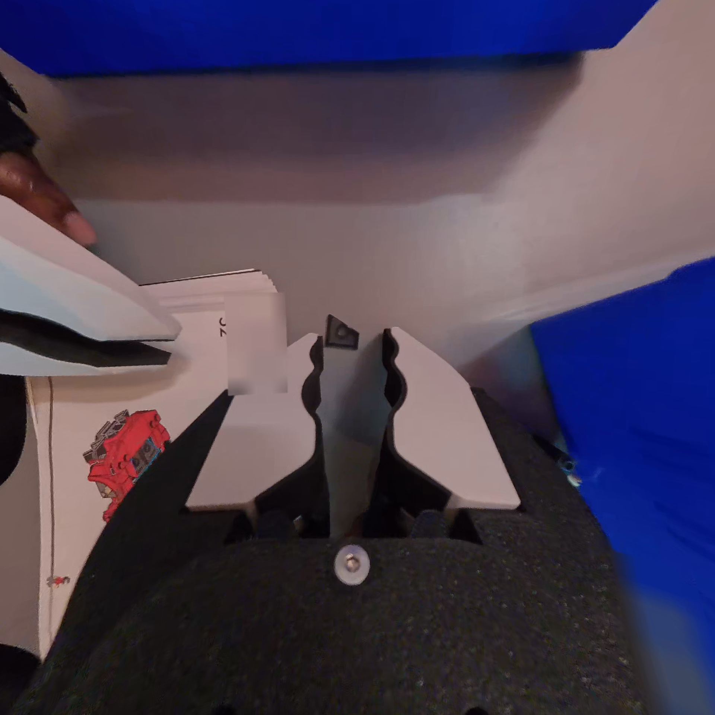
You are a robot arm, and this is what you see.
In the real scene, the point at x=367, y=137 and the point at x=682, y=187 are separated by 0.147 meters, point to point.
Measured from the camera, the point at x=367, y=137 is 0.142 meters away.
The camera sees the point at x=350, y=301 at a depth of 0.146 meters.
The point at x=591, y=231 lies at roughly 0.140 meters from the camera.
